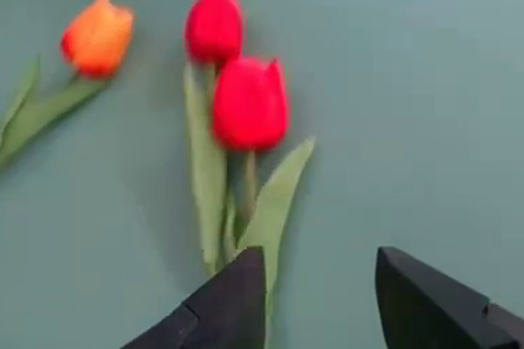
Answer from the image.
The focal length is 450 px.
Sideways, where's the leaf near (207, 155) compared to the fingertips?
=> 0.05 m to the left
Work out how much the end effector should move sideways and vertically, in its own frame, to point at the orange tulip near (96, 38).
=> 0.12 m to the left / 0.05 m up
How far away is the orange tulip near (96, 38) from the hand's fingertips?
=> approx. 0.22 m
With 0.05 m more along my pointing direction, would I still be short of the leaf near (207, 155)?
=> yep
